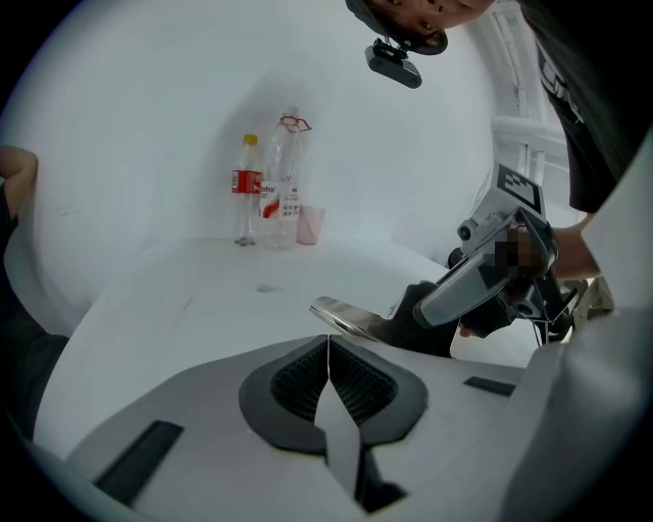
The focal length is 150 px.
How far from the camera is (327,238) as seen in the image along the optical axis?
1.639 feet

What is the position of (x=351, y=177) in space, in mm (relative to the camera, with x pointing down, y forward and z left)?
(-254, 435, -73)

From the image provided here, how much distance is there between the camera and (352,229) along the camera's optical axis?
52.7cm

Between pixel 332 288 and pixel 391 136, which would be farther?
pixel 391 136

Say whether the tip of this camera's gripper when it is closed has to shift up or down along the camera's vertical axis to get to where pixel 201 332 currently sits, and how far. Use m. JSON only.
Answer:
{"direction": "down", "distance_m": 0.023}

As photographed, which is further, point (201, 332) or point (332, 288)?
point (332, 288)

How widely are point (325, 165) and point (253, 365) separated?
45.2 centimetres

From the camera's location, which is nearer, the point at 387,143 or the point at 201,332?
the point at 201,332

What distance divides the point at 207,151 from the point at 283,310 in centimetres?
37.7

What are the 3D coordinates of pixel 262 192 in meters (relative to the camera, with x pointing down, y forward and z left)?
(-0.144, 0.294, 0.135)

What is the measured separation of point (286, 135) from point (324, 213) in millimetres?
237

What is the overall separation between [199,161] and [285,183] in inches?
8.41

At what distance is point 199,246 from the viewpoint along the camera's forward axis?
29.1cm

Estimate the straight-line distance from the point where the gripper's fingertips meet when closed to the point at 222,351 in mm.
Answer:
113

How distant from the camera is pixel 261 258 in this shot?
30.0 centimetres

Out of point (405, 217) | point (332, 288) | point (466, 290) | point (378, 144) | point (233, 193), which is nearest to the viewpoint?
point (466, 290)

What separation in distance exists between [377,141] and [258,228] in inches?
17.79

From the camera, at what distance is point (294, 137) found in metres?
0.284

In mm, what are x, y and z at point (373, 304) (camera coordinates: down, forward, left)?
(68, 230, -72)

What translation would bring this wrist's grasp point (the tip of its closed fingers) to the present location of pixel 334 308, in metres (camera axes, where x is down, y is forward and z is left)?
(-0.012, 0.022, 0.002)

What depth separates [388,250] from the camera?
0.508m

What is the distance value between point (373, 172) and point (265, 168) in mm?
343

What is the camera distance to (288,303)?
0.200 meters

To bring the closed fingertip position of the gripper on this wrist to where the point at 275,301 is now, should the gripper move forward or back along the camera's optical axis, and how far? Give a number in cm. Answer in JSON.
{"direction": "forward", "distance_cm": 8.9}

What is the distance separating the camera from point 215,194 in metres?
0.299

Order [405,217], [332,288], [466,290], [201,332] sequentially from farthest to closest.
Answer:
[405,217] > [332,288] > [201,332] > [466,290]

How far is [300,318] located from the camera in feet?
0.590
